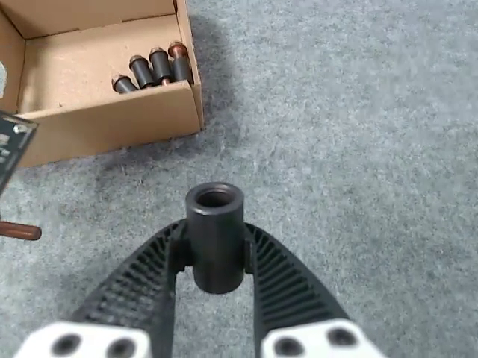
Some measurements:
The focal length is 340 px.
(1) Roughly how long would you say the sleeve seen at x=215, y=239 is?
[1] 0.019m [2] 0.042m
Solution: 2
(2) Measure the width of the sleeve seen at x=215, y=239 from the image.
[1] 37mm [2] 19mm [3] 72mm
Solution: 2
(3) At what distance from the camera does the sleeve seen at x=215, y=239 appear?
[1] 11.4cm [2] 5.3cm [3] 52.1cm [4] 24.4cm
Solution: 1
